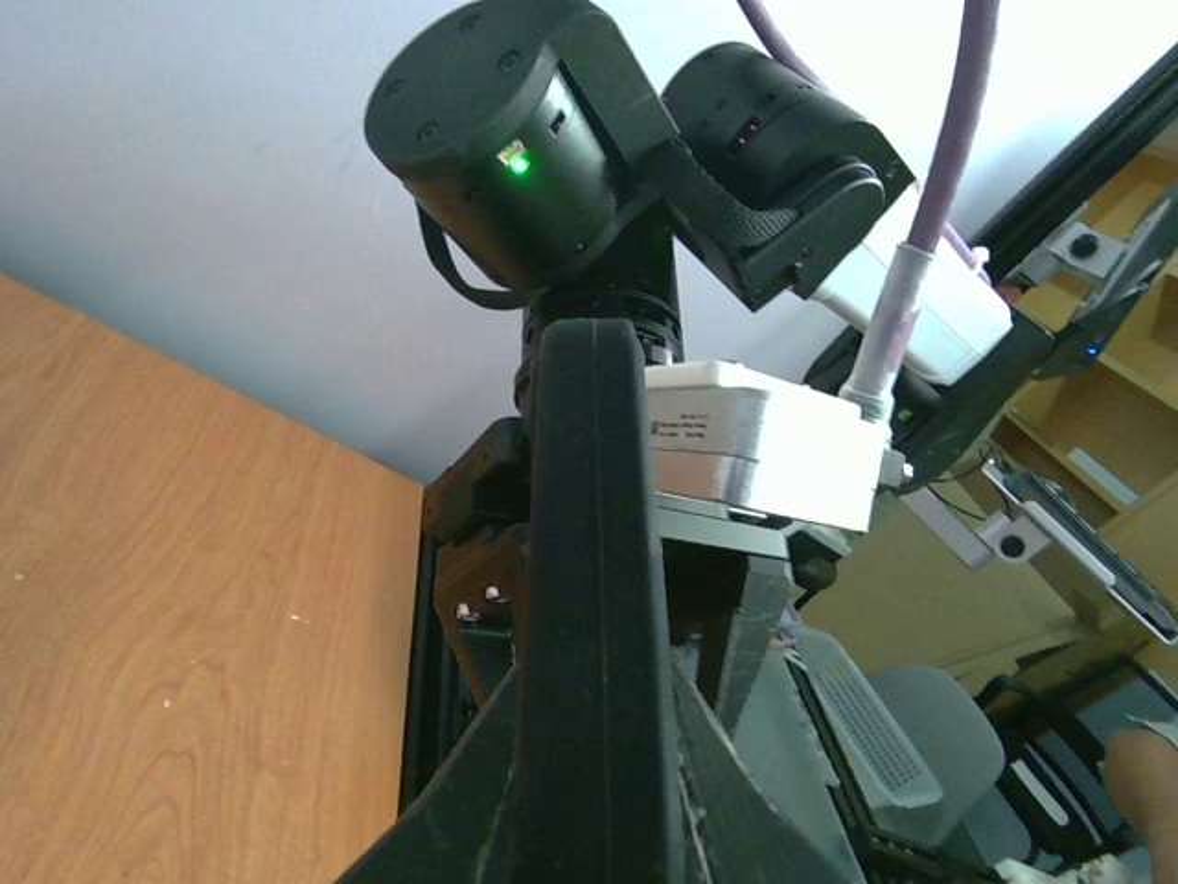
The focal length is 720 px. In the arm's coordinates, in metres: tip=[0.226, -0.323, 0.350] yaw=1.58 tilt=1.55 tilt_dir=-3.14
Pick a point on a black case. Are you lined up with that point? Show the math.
Black case: pixel (589, 553)
Going straight down, the gripper lands: below the image
Offset right in the image ≈ -0.020 m
Offset up in the image ≈ -0.011 m (measured in the arm's xy plane; from this camera angle, the point appears above the landing spot)
Image right, in the arm's axes = (cos(yaw), sin(yaw)) = (cos(1.58), sin(1.58)) = (-0.009, 1.000)
Image up, in the arm's axes = (-sin(yaw), cos(yaw)) = (-1.000, -0.009)
Move = offset right · image right + offset up · image up = -0.020 · (-0.009, 1.000) + (-0.011) · (-1.000, -0.009) = (0.011, -0.020) m
Goal = tip + move = (0.226, -0.323) + (0.011, -0.020) = (0.237, -0.343) m
Length of the move = √(0.011² + (-0.020)²) = 0.023 m
Lined up (within 0.02 m)? 0.023 ≥ 0.02, so no
